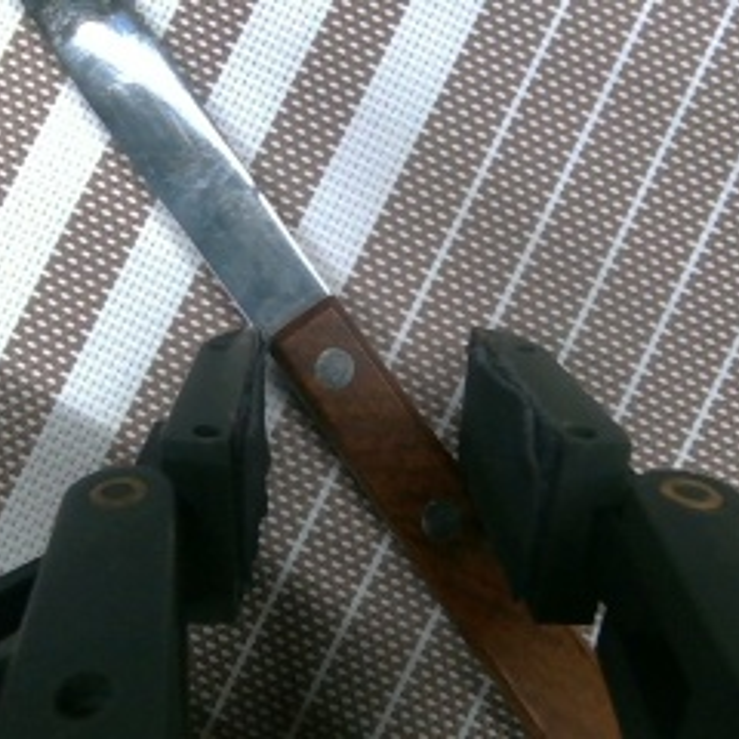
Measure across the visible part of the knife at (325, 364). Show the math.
Actual size ≈ 1.3 cm
Edge pixels: (294, 387), (362, 339)
Size in pixels = √((362 - 294)² + (387 - 339)²) = 83 px
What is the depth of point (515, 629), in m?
0.091
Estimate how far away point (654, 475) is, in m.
0.069
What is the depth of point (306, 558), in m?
0.110
